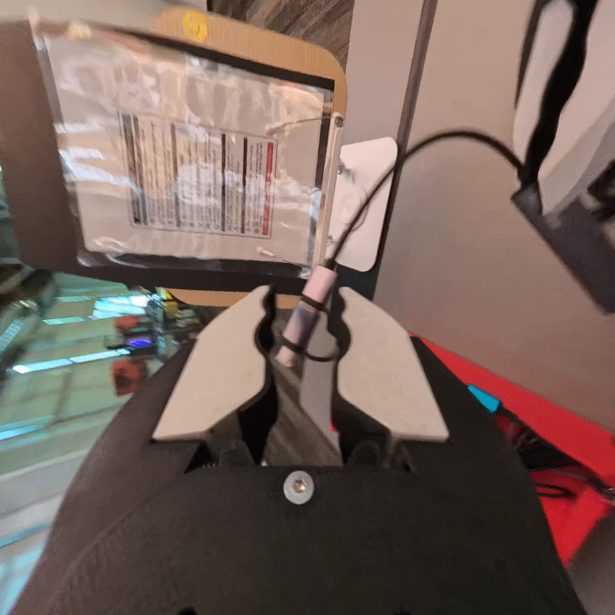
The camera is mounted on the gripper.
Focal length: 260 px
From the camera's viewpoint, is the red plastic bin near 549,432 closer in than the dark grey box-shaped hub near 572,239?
no
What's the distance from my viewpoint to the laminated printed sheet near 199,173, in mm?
The depth is 327 millimeters.
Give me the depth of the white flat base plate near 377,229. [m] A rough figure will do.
The depth is 0.46 meters.
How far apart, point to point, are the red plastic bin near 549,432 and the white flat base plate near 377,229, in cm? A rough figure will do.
Best guess: 36 centimeters.
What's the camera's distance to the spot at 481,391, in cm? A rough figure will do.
Maybe 23 centimeters.
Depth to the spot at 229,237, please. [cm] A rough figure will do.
Depth: 37 centimeters.
